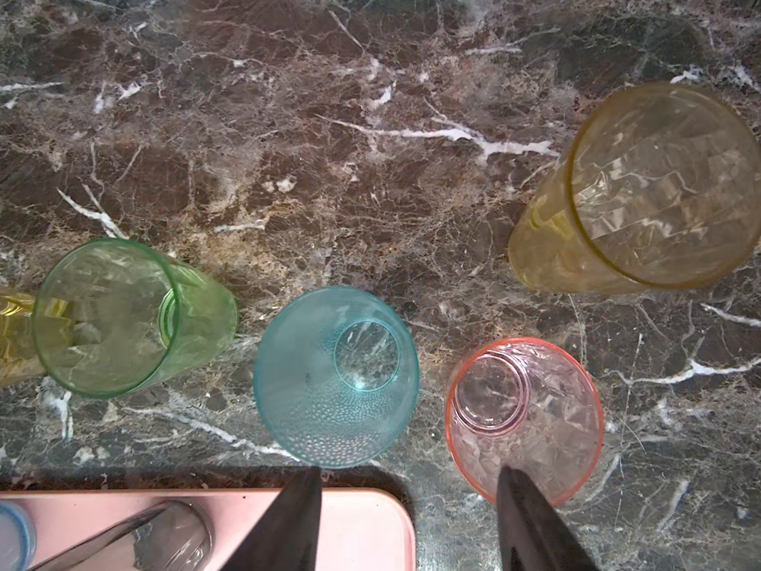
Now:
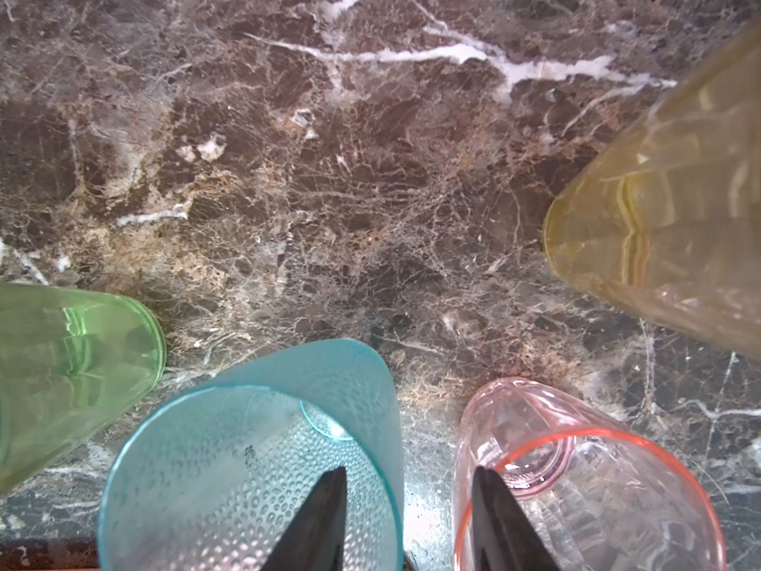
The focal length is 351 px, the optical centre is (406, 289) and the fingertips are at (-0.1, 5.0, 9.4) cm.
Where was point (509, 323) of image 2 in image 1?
[485, 311]
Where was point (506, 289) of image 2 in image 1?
[483, 287]
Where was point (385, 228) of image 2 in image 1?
[401, 242]
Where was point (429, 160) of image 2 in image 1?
[432, 199]
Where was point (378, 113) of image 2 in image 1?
[400, 167]
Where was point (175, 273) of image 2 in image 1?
[251, 266]
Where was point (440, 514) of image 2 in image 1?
[433, 453]
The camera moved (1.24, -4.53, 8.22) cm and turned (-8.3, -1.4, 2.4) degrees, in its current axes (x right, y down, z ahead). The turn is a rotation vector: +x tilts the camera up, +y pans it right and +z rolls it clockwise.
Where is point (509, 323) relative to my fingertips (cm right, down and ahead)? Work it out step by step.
Same point in image 1: (485, 311)
Lens distortion: small
With the camera's turn undone = (485, 311) rotated by (8.3, 1.4, -2.4) degrees = (494, 257)
Disparity in y = 257 - 323 = -66 px
Pixels from centre = 257 - 289 = -32 px
Depth = (focal length * move down - pixels from centre * move ahead) / disparity = (351 * (-4.53) - (-32) * 8.22) / (-66) = (-1590.03 - (-263.04)) / (-66) = -1326.99 / (-66) = 20.1 cm
Right of the camera ≈ 5.9 cm
Down from the camera ≈ 1.8 cm
From the fingertips = (right, down, depth) - fingertips = (5.9, 1.8, 20.1) - (-0.1, 5.0, 9.4) = (6.0, -3.2, 10.7) cm
If I closed now, would that point be between the fingertips? no
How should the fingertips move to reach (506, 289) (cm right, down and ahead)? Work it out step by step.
Same point in image 1: (483, 287)
Lens distortion: small
With the camera's turn undone = (483, 287) rotated by (8.3, 1.4, -2.4) degrees = (492, 232)
Disparity in y = 232 - 289 = -57 px
Pixels from centre = 232 - 289 = -57 px
Depth = (focal length * move down - pixels from centre * move ahead) / disparity = (351 * (-4.53) - (-57) * 8.22) / (-57) = (-1590.03 - (-468.54)) / (-57) = -1121.49 / (-57) = 19.7 cm
Right of the camera = (x - centre x) * depth / focal length = (506 - 406) * 19.7 / 351 = 5.6 cm
Down from the camera = (y - centre y) * depth / focal length = (289 - 289) * 19.7 / 351 = 0.0 cm
From the fingertips = (right, down, depth) - fingertips = (5.6, 0.0, 19.7) - (-0.1, 5.0, 9.4) = (5.7, -5.0, 10.3) cm
If I closed now, would that point be between the fingertips? no
